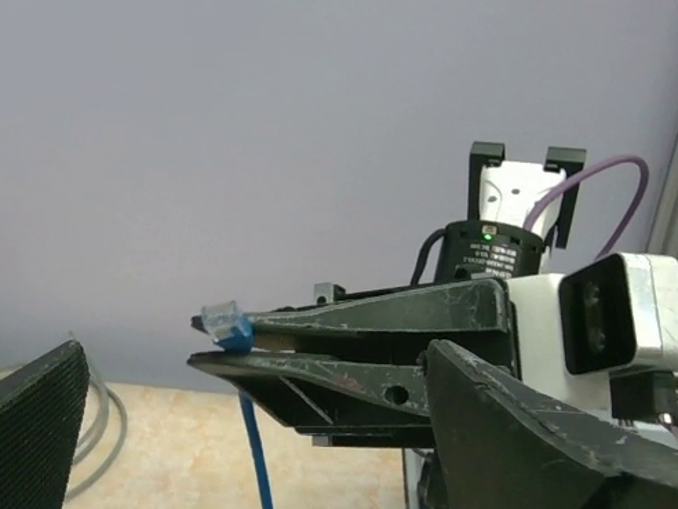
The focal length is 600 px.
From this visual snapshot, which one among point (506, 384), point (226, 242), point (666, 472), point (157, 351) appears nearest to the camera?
point (666, 472)

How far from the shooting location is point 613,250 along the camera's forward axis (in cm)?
81.6

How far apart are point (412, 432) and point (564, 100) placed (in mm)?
614

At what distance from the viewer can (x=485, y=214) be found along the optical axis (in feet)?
1.68

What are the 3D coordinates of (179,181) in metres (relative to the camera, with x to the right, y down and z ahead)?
(-0.223, -0.102, 0.814)

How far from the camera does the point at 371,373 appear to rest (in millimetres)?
232

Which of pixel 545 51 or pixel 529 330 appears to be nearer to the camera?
pixel 529 330

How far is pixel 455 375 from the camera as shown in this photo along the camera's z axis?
0.13 m

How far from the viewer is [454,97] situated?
0.76 m

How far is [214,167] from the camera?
2.644 feet

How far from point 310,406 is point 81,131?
2.243ft

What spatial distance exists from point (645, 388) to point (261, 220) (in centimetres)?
65.2

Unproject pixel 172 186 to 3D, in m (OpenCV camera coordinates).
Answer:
(-0.235, -0.095, 0.818)

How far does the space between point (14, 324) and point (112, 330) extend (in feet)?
0.57

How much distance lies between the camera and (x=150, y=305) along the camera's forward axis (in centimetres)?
88.2

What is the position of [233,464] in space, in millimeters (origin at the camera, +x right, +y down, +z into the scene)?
(-133, 262, 724)

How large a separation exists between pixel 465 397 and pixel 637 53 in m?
0.74

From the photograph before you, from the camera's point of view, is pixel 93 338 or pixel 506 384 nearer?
pixel 506 384

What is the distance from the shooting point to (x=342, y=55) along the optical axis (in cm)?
75.0

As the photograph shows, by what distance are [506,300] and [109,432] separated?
26.44 inches

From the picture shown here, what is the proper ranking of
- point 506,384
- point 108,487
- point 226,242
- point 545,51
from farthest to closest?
point 226,242
point 545,51
point 108,487
point 506,384

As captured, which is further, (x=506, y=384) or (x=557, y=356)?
(x=557, y=356)

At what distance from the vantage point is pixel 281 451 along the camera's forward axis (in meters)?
0.76
